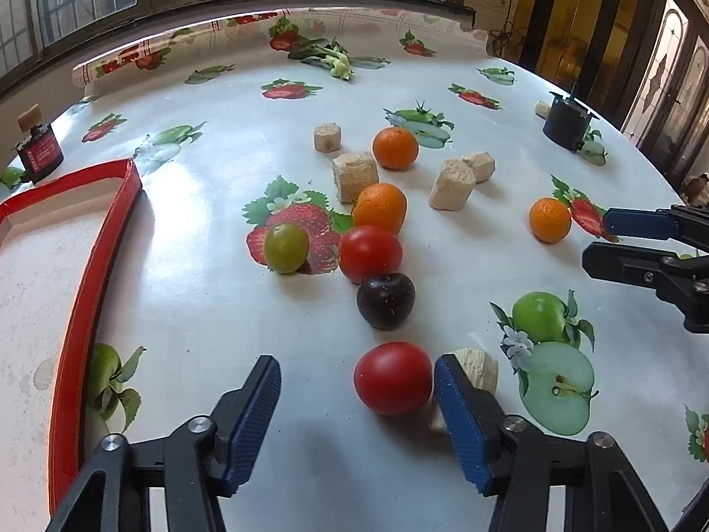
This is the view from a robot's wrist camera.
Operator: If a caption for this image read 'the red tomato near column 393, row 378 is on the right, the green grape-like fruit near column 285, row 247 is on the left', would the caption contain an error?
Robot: no
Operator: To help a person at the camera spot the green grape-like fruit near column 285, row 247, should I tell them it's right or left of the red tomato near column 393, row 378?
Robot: left
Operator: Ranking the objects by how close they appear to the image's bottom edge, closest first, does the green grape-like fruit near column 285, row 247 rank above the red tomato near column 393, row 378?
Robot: no
